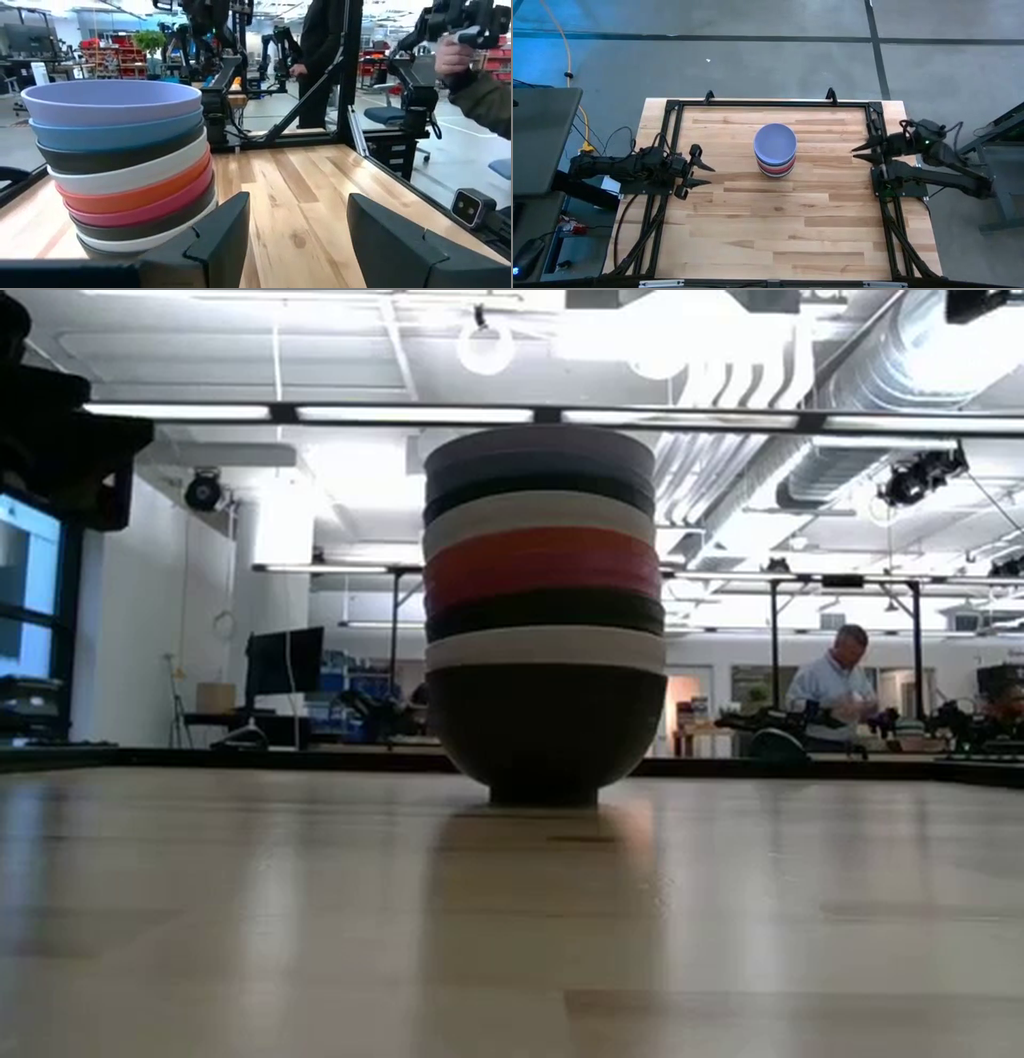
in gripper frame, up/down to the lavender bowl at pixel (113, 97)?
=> Move 0.5 inches up.
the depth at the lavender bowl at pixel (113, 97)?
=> I'd estimate 12.3 inches.
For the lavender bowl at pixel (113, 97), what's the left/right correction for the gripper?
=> Something like 7.8 inches left.
